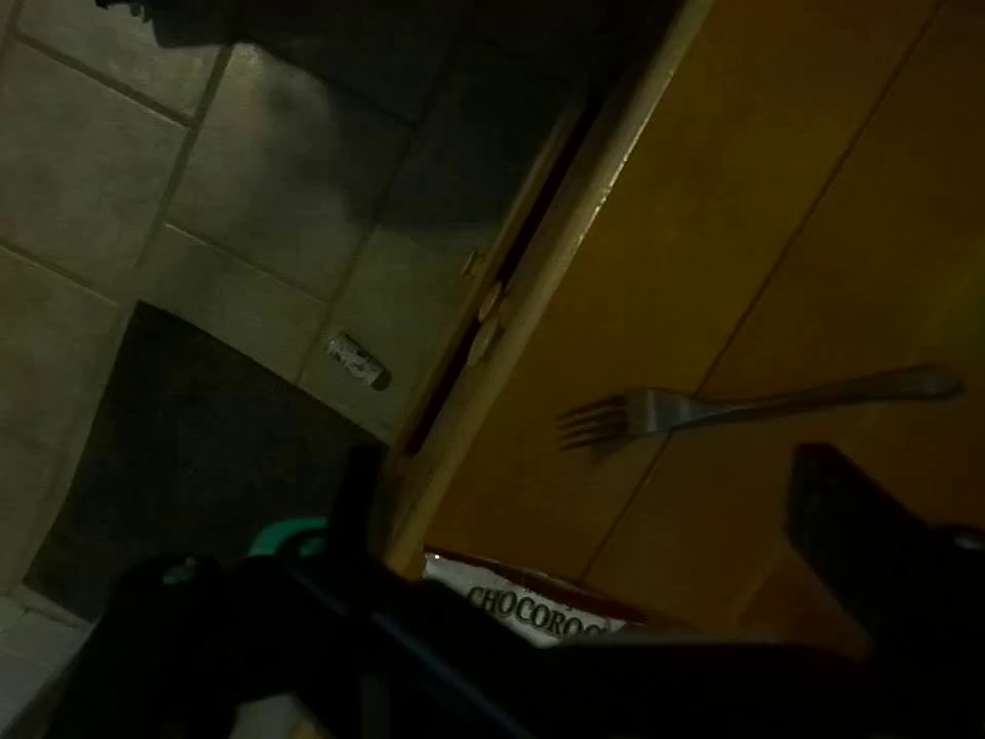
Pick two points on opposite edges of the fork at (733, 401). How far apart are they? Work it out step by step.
True span ~ 18.4 cm
Opposite edges: (556, 425), (948, 372)
Apparent span = sqrt((948 - 556)**2 + (425 - 372)**2) = 396 px
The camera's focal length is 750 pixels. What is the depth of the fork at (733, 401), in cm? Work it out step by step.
Depth = focal length * true span / apparent span = 750 * 18.4 / 396 = 34.8 cm
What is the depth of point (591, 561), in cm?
39.1
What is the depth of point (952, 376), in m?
0.355
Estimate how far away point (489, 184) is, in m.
1.102
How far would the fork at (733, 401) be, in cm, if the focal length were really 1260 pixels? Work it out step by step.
Depth = focal length * true span / apparent span = 1260 * 18.4 / 396 = 58.5 cm
